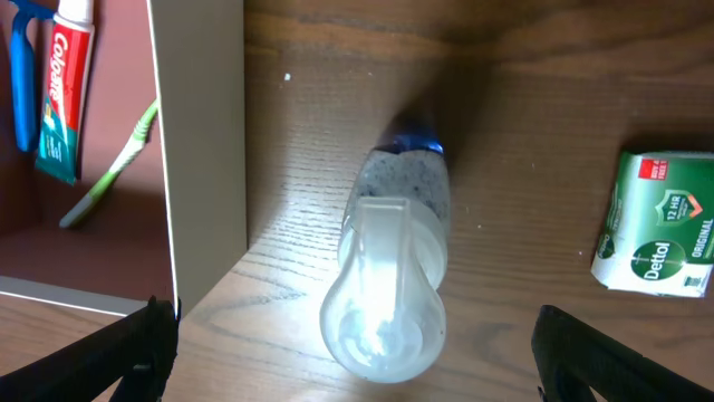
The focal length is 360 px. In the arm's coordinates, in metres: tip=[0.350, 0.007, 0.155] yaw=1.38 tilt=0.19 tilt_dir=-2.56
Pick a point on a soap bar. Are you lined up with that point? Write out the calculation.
Soap bar: pixel (658, 225)
Going straight down, the gripper lands at: (353, 329)
Error right in the image ≈ 0.158 m
Error up in the image ≈ -0.012 m (as if seen from straight overhead; perspective puts the point's pixel above the landing spot)
Image right, in the arm's axes = (cos(yaw), sin(yaw)) = (cos(1.38), sin(1.38)) = (0.190, 0.982)
Image up, in the arm's axes = (-sin(yaw), cos(yaw)) = (-0.982, 0.190)
Move = error right × image right + error up × image up = 0.158 × (0.190, 0.982) + (-0.012) × (-0.982, 0.190) = (0.042, 0.153) m
Target = tip + move = (0.350, 0.007) + (0.042, 0.153) = (0.392, 0.160) m
Length of the move = √(0.042² + 0.153²) = 0.159 m
Lined up (within 0.02 m)? 0.159 ≥ 0.02, so no
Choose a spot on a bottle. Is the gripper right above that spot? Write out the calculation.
Bottle: pixel (391, 280)
Going straight down, the gripper lands at: (353, 329)
Error right in the image ≈ 0.009 m
Error up in the image ≈ 0.016 m
Image right, in the arm's axes = (cos(yaw), sin(yaw)) = (cos(1.38), sin(1.38)) = (0.190, 0.982)
Image up, in the arm's axes = (-sin(yaw), cos(yaw)) = (-0.982, 0.190)
Move = error right × image right + error up × image up = 0.009 × (0.190, 0.982) + 0.016 × (-0.982, 0.190) = (-0.014, 0.012) m
Target = tip + move = (0.350, 0.007) + (-0.014, 0.012) = (0.336, 0.019) m
Length of the move = √((-0.014)² + 0.012²) = 0.018 m
Lined up (within 0.02 m)? 0.018 < 0.02, so yes
